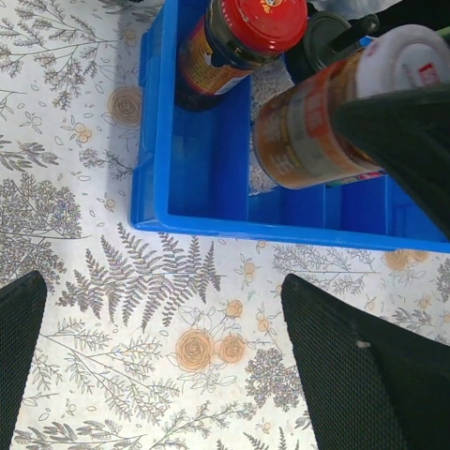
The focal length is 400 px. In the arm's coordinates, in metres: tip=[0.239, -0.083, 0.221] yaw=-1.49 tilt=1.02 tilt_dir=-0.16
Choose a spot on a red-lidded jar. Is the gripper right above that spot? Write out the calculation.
Red-lidded jar: at (247, 30)
Going straight down, the gripper lands at: (76, 273)
Gap right in the picture ≈ 0.085 m
Gap up in the picture ≈ 0.160 m
Picture right, in the arm's axes = (cos(yaw), sin(yaw)) = (cos(-1.49), sin(-1.49)) = (0.081, -0.997)
Picture up, in the arm's axes = (-sin(yaw), cos(yaw)) = (0.997, 0.081)
Move = gap right × picture right + gap up × picture up = 0.085 × (0.081, -0.997) + 0.160 × (0.997, 0.081) = (0.166, -0.072) m
New position = tip + move = (0.239, -0.083) + (0.166, -0.072) = (0.405, -0.155) m
Length of the move = √(0.166² + (-0.072)²) = 0.181 m
Lined up (within 0.02 m)? 0.181 ≥ 0.02, so no
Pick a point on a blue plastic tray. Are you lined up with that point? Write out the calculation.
Blue plastic tray: at (192, 201)
Going straight down, the gripper lands at: (76, 273)
Gap right in the picture ≈ 0.109 m
Gap up in the picture ≈ 0.069 m
Picture right, in the arm's axes = (cos(yaw), sin(yaw)) = (cos(-1.49), sin(-1.49)) = (0.081, -0.997)
Picture up, in the arm's axes = (-sin(yaw), cos(yaw)) = (0.997, 0.081)
Move = gap right × picture right + gap up × picture up = 0.109 × (0.081, -0.997) + 0.069 × (0.997, 0.081) = (0.078, -0.103) m
New position = tip + move = (0.239, -0.083) + (0.078, -0.103) = (0.317, -0.186) m
Length of the move = √(0.078² + (-0.103)²) = 0.129 m
Lined up (within 0.02 m)? 0.129 ≥ 0.02, so no
